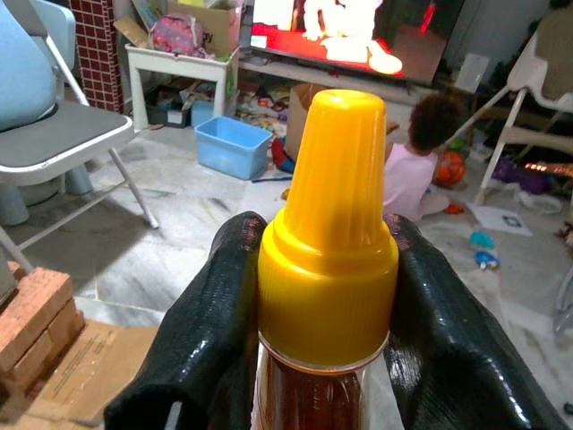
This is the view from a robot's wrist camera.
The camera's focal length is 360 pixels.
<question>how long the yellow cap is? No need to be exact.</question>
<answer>5 centimeters</answer>
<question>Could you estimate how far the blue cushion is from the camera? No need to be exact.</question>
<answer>88 centimeters</answer>
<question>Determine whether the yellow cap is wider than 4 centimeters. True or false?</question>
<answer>false</answer>
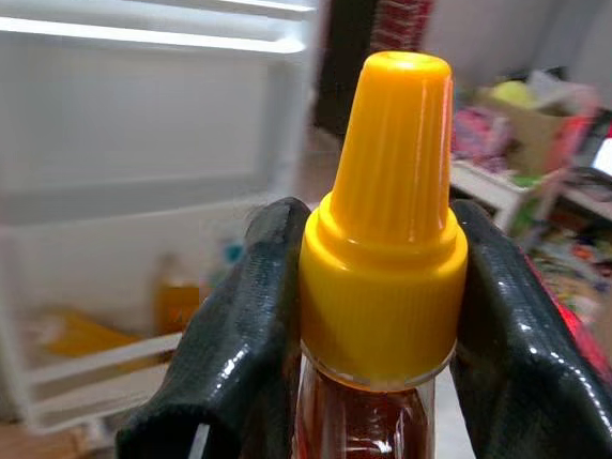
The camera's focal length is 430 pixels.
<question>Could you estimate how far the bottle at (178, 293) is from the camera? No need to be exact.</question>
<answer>62 centimeters</answer>
